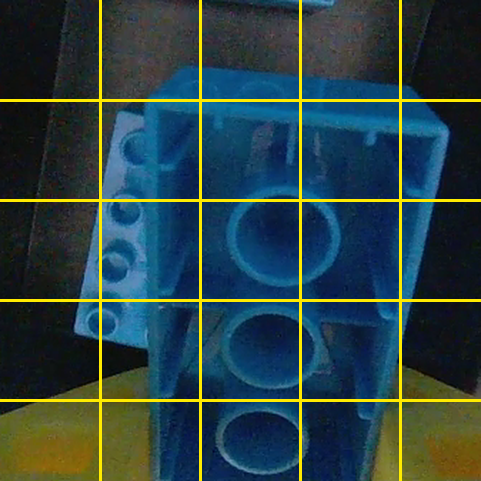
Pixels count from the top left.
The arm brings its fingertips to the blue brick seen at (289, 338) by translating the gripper 0 cm right, 2 cm up and 1 cm back.
